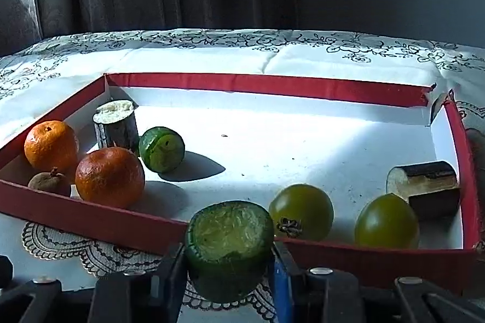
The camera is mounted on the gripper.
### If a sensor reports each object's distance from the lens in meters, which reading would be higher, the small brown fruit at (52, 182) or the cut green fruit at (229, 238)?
The small brown fruit.

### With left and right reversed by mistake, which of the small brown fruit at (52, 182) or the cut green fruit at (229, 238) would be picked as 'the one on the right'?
The small brown fruit.

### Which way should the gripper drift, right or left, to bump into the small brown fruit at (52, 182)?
Left.

